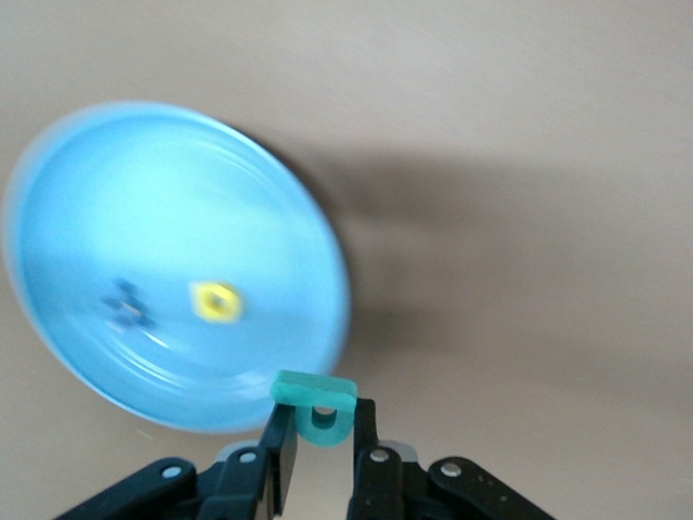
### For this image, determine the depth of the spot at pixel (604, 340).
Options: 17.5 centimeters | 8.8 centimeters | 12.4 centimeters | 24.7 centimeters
24.7 centimeters

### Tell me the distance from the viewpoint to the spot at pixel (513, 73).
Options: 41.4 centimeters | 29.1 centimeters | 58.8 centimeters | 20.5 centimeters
20.5 centimeters

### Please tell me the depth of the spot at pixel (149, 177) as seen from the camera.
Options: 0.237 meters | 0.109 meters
0.237 meters

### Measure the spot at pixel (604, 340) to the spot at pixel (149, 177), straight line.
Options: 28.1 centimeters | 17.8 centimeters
28.1 centimeters

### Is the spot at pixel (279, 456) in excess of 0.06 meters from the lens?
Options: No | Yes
Yes

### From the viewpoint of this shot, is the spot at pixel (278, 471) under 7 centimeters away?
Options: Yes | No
No

